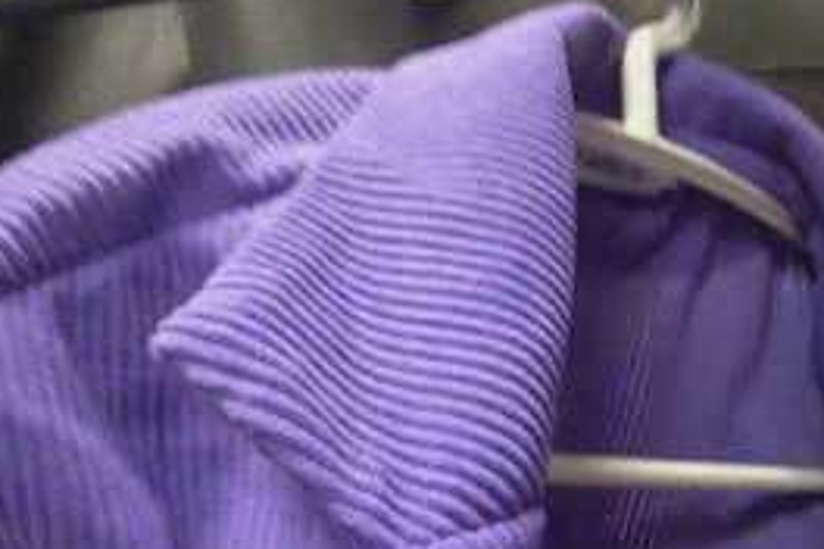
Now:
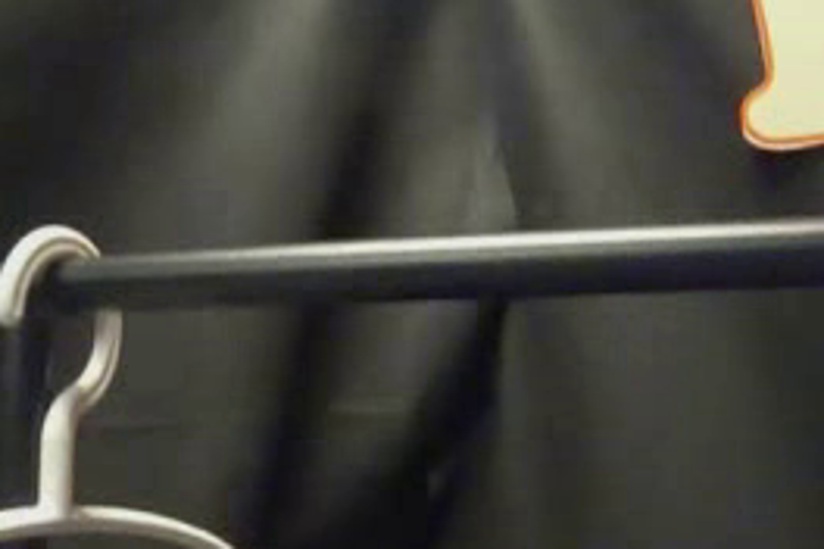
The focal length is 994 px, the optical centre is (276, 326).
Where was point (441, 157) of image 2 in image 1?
[123, 21]
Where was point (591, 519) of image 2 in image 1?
hidden
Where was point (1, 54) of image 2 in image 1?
out of view
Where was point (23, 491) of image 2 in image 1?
out of view
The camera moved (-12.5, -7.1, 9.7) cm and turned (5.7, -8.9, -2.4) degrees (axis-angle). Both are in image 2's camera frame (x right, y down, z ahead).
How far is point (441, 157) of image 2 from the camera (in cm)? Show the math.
In image 1: (123, 21)
Lens distortion: too large to triangulate
Estimated depth ~ 78.6 cm
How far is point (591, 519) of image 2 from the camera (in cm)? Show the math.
In image 1: hidden, so can't triangulate
Estimated depth ~ 70.8 cm
